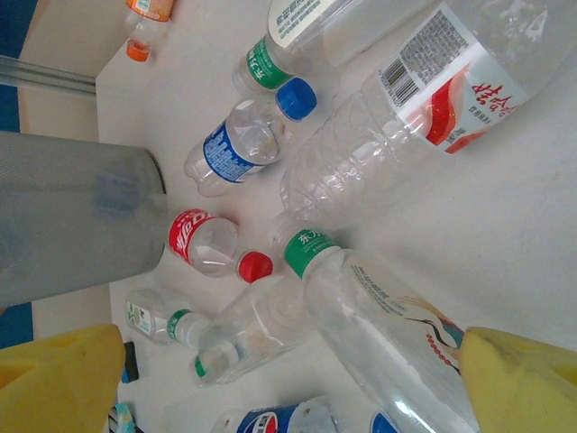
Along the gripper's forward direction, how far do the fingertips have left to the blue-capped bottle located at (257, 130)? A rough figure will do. Estimated 23cm.
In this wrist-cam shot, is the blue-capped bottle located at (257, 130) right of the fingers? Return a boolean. False
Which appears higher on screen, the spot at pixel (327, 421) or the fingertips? In the photo, the fingertips appear higher than the spot at pixel (327, 421).
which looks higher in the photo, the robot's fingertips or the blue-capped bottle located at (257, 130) In the photo, the blue-capped bottle located at (257, 130) appears higher than the robot's fingertips.
